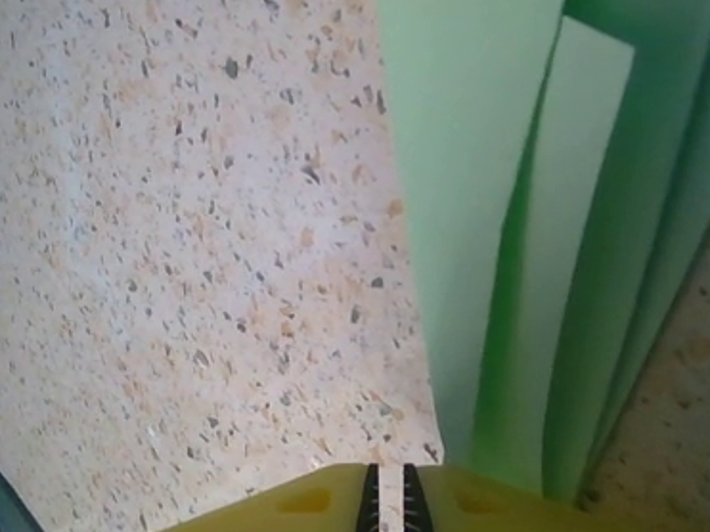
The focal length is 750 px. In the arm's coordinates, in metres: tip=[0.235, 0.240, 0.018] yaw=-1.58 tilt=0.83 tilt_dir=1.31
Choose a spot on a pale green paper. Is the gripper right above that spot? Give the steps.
Pale green paper: at (590, 69)
Spot straight below the gripper: (452, 464)
Gap right in the image ≈ 0.018 m
Gap up in the image ≈ 0.053 m
Image right, in the arm's axes = (cos(yaw), sin(yaw)) = (cos(-1.58), sin(-1.58)) = (-0.009, -1.000)
Image up, in the arm's axes = (-sin(yaw), cos(yaw)) = (1.000, -0.009)
Move = gap right × image right + gap up × image up = 0.018 × (-0.009, -1.000) + 0.053 × (1.000, -0.009) = (0.053, -0.018) m
New position = tip + move = (0.235, 0.240) + (0.053, -0.018) = (0.288, 0.222) m
Distance to move = √(0.053² + (-0.018)²) = 0.056 m
Lined up (within 0.02 m)? 0.056 ≥ 0.02, so no
